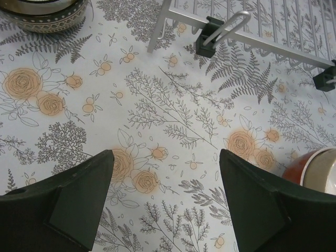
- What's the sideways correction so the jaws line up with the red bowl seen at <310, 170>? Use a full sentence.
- With respect to the gripper tips, the lateral displacement of the red bowl seen at <310, 170> is 15.8 centimeters right.
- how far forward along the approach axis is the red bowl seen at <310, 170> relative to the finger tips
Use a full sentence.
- Only counting the approach direction, the red bowl seen at <310, 170> is forward of the fingertip plane by 2.9 centimeters.
